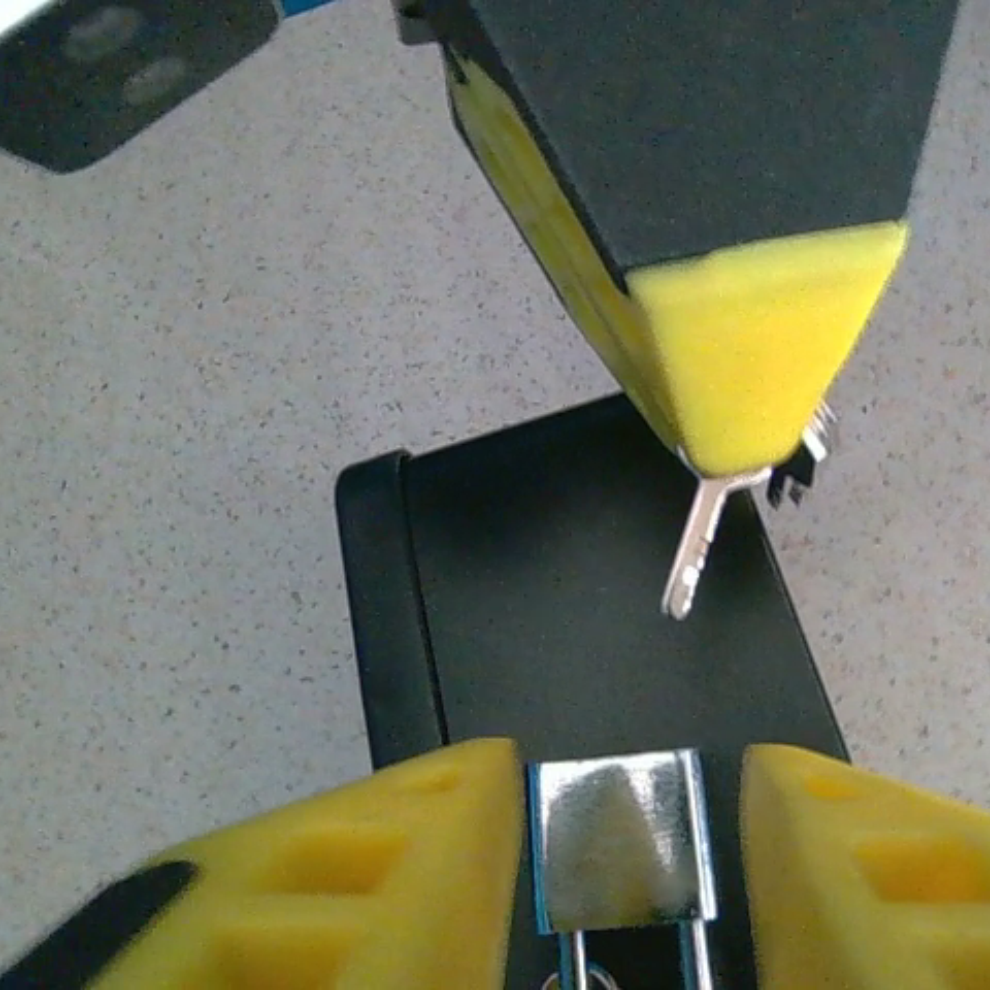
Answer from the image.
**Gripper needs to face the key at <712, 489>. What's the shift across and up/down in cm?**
1.2 centimetres to the right and 1.9 centimetres up

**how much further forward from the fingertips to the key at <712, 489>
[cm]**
3.9 centimetres

